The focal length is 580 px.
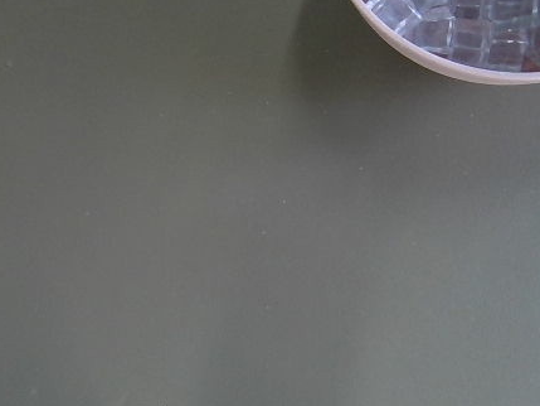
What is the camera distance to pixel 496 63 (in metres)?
0.317

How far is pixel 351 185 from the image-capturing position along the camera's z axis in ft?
1.231

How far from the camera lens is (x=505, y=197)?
0.359 metres

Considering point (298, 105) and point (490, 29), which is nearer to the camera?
point (490, 29)

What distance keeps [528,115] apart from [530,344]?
5.51 inches

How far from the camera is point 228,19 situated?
1.300 ft

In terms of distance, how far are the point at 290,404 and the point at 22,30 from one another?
1.056ft

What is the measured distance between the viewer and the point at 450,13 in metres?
0.319

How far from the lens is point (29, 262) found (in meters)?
0.408

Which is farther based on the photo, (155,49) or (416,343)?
(155,49)

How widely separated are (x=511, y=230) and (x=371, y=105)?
116 mm

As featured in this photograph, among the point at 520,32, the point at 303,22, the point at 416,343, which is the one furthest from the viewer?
the point at 303,22

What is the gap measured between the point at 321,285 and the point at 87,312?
16.1 centimetres

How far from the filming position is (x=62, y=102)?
412mm

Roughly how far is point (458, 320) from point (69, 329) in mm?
257

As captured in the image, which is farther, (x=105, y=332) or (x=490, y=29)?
(x=105, y=332)

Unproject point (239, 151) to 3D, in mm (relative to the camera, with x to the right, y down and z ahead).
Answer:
(-20, -34, 389)

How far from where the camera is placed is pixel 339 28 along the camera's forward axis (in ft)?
1.257

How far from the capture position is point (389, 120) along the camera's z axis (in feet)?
1.227

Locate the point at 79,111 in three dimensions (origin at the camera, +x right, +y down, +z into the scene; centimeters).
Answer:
(-13.4, -6.4, 40.9)

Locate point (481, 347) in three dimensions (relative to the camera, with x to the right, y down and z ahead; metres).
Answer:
(0.129, 0.088, 0.356)

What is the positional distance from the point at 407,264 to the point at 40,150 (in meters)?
0.264

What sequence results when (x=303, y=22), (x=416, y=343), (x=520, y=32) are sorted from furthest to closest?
(x=303, y=22), (x=416, y=343), (x=520, y=32)
